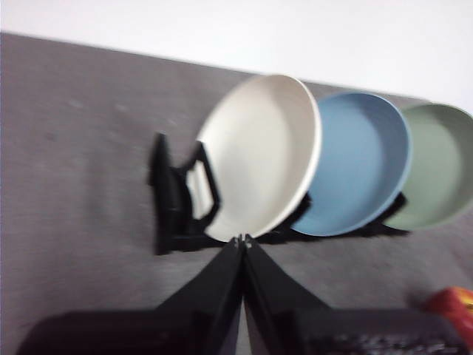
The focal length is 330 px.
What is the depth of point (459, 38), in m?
0.904
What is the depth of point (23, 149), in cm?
42.2
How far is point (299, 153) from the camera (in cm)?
34.8
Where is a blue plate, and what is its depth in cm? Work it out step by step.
Position in the image: (358, 180)
Opposite edges: (342, 233), (372, 94)
Size in the image = √((372 − 342)² + (233 − 94)²) = 142 px
Actual size ≈ 18.2 cm
Depth = focal length × actual size / size in the image = 330 × 18.2 / 142 = 42.3 cm
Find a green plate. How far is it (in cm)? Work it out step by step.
Position in the image: (437, 190)
Opposite edges: (426, 227), (446, 105)
Size in the image = √((446 − 426)² + (227 − 105)²) = 124 px
Actual size ≈ 18.1 cm
Depth = focal length × actual size / size in the image = 330 × 18.1 / 124 = 48.2 cm
